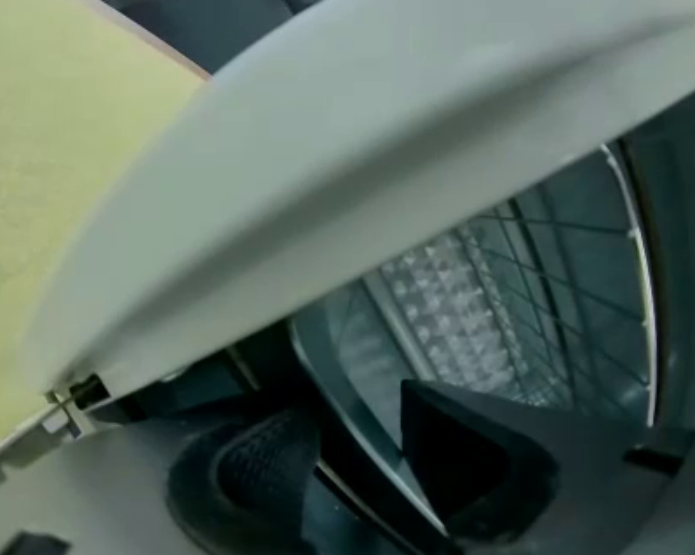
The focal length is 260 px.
Straight-line distance, point [446, 256] to point [277, 361]?
(a) 0.236m (b) 0.142m
Answer: (a) 0.236m
Straight-line distance, point [330, 376] to point [394, 307]?
(a) 0.211m (b) 1.932m (c) 0.441m (d) 0.923m
Answer: (a) 0.211m
Straight-line distance, point [296, 427] to point [399, 348]?
(a) 0.241m (b) 0.826m (c) 1.527m (d) 0.446m
Answer: (a) 0.241m
Give me the range from the camera to point [394, 307].
(a) 0.127m (b) 0.294m (c) 0.447m (d) 0.193m
Answer: (b) 0.294m
Does point [296, 427] appear closer to the camera than point [446, 256] in this picture?
(a) Yes (b) No
Answer: (a) Yes
checking depth order, point [330, 376] or point [546, 367] nearer the camera?
(a) point [546, 367] (b) point [330, 376]
Answer: (b) point [330, 376]
